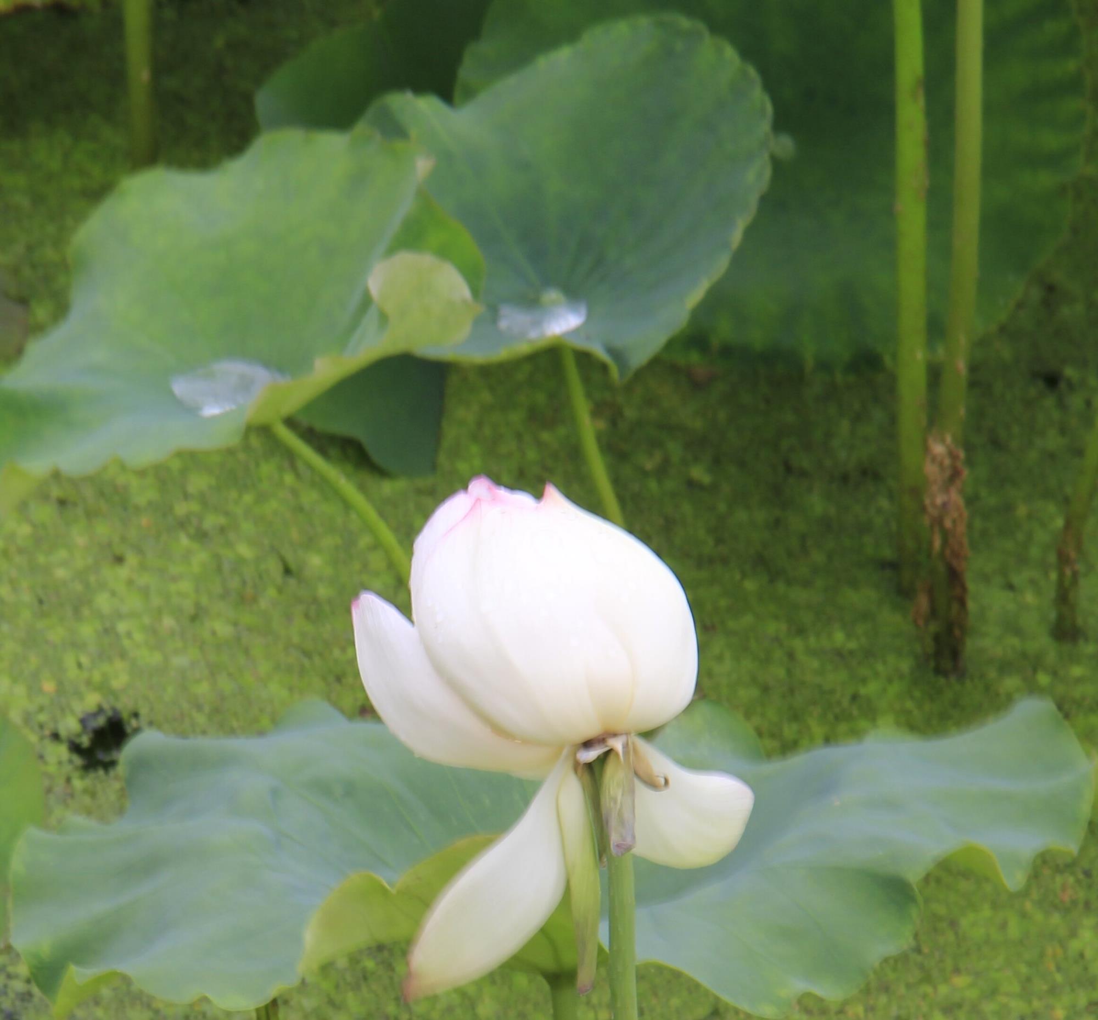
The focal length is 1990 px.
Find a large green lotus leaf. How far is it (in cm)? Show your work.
Pixel: (412, 823)
Endpoints: (12, 877), (1080, 823)
Size in the image = √((1080 - 12)² + (877 - 823)²) = 1069 px
True size ≈ 34.4 cm
Depth = focal length · true size / size in the image = 1990 · 34.4 / 1069 = 64.0 cm
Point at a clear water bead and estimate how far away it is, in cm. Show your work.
Pixel: (223, 386)
Endpoints: (175, 395), (287, 376)
Size in the image = √((287 - 175)² + (395 - 376)²) = 114 px
True size ≈ 4.6 cm
Depth = focal length · true size / size in the image = 1990 · 4.6 / 114 = 80.3 cm
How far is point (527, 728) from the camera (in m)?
0.497
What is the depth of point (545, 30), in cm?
102.2
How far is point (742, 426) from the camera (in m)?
1.094
